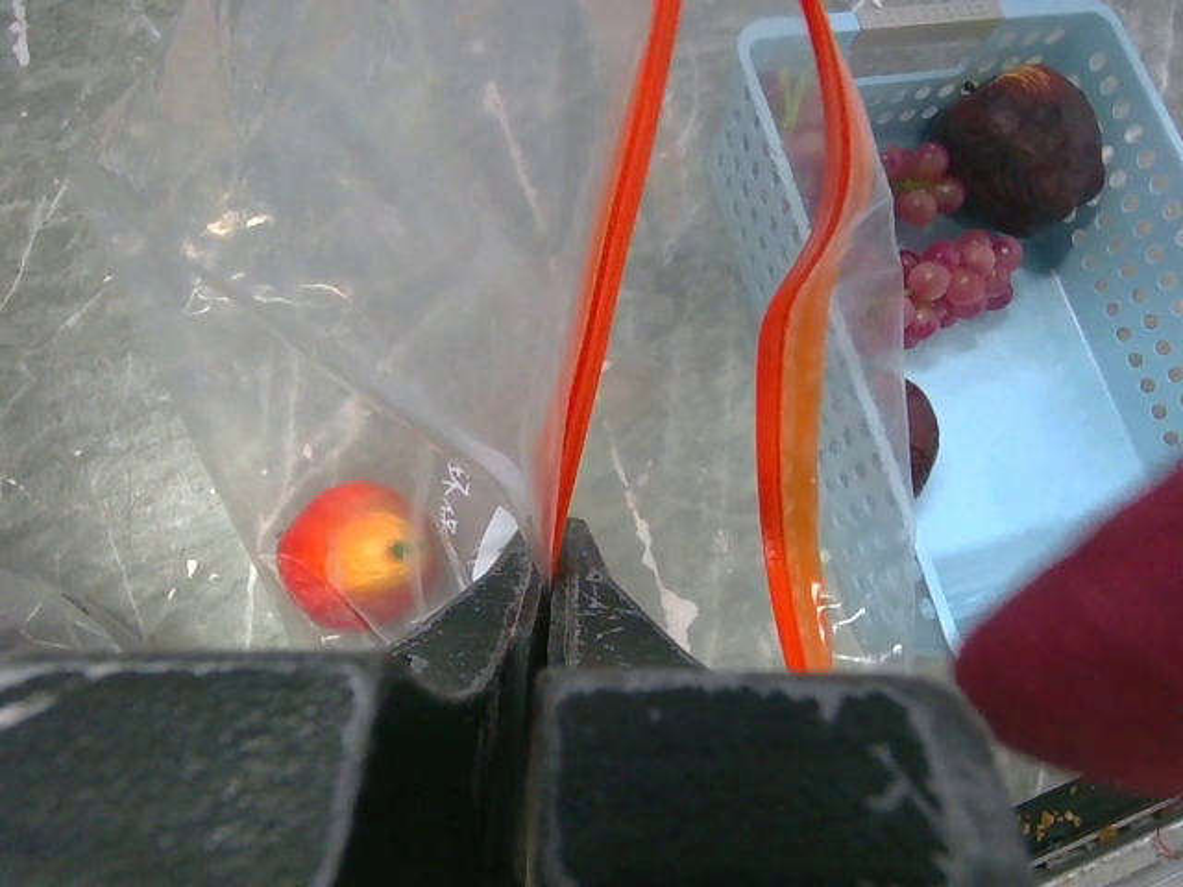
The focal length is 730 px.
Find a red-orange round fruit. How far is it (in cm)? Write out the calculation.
Pixel: (359, 555)
Opposite edges: (304, 611), (409, 507)
Size in pixels = sqrt((409 - 304)^2 + (611 - 507)^2) = 148 px
Actual size ≈ 5.6 cm
Distance from the camera = focal length * actual size / size in pixels = 730 * 5.6 / 148 = 27.6 cm
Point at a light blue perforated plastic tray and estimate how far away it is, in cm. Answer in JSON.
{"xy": [1058, 388], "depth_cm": 39.0}
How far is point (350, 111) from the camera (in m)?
0.376
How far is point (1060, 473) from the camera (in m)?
0.375
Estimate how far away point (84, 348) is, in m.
0.322
